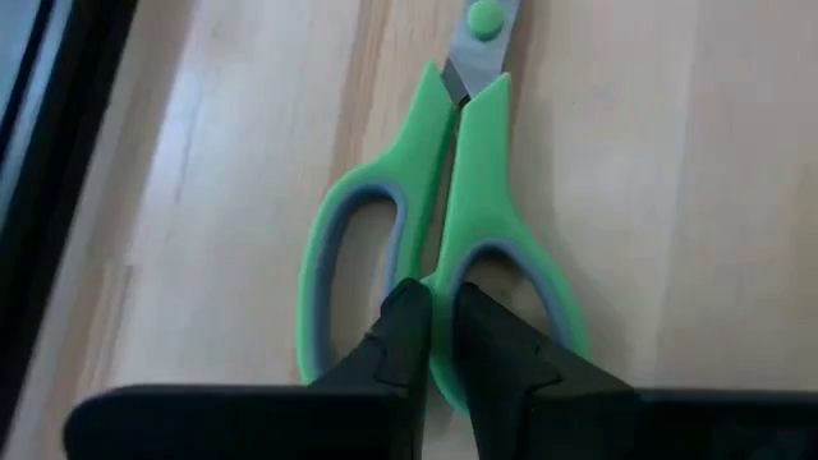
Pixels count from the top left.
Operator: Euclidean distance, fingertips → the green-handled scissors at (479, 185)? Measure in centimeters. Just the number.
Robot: 3.4
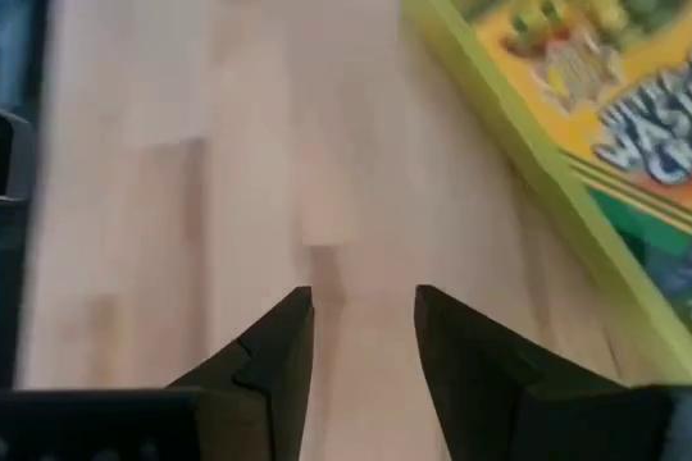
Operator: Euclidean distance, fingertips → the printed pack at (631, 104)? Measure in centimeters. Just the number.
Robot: 12.3
